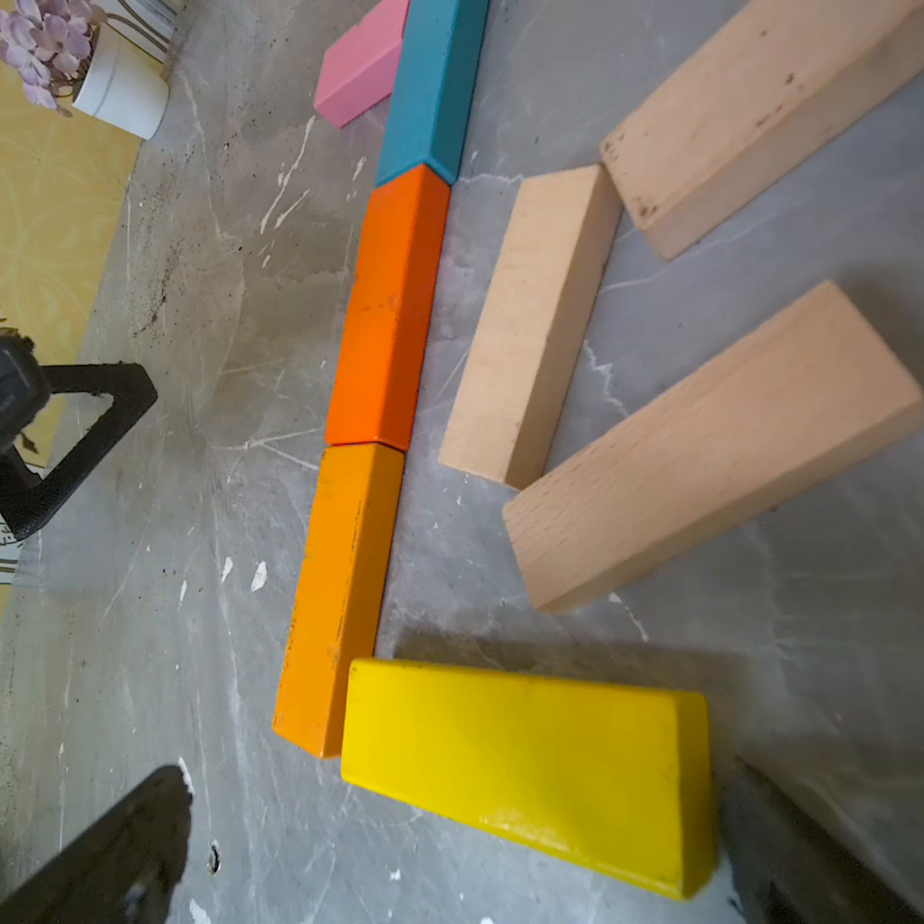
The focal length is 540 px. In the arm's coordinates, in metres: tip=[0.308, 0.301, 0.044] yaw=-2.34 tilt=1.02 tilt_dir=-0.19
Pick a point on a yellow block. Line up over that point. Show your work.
Yellow block: at (525, 755)
Where the gripper would land: (520, 784)
Offset right in the image ≈ 0.001 m
Offset up in the image ≈ 0.004 m
Image right, in the arm's axes = (cos(yaw), sin(yaw)) = (cos(-2.34), sin(-2.34)) = (-0.696, -0.718)
Image up, in the arm's axes = (-sin(yaw), cos(yaw)) = (0.718, -0.696)
Move = offset right × image right + offset up × image up = 0.001 × (-0.696, -0.718) + 0.004 × (0.718, -0.696) = (0.002, -0.004) m
Target = tip + move = (0.308, 0.301) + (0.002, -0.004) = (0.310, 0.297) m
Length of the move = √(0.002² + (-0.004)²) = 0.004 m
Lined up before the move (within 0.02 m)? 0.004 < 0.02, so yes
